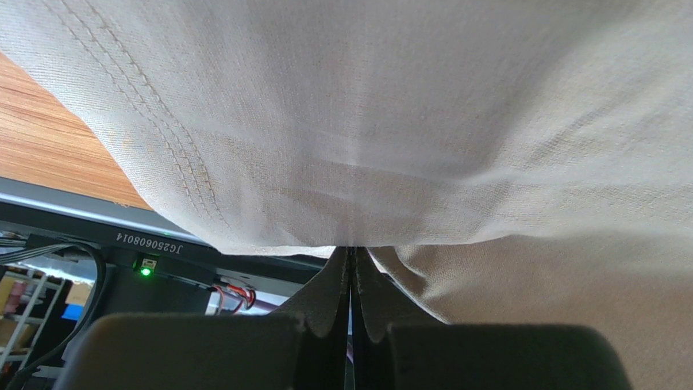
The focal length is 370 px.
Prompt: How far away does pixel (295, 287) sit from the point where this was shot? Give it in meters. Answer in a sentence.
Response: The camera is separated from pixel (295, 287) by 0.223 m.

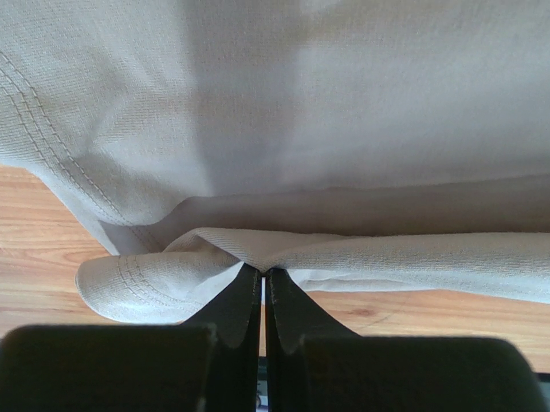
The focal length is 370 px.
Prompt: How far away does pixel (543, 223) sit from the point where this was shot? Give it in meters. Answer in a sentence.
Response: The camera is separated from pixel (543, 223) by 0.141 m.

